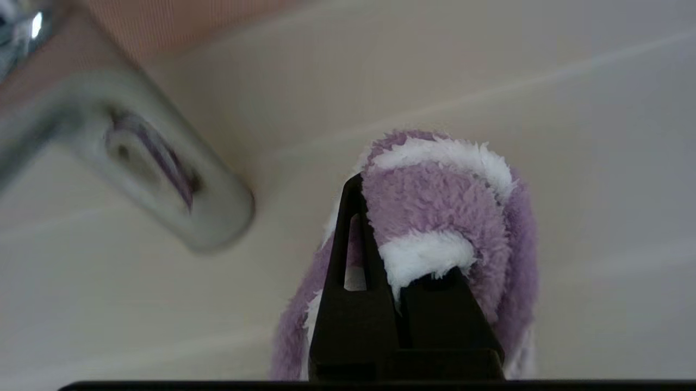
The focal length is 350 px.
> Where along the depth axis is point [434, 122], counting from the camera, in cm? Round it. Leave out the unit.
23
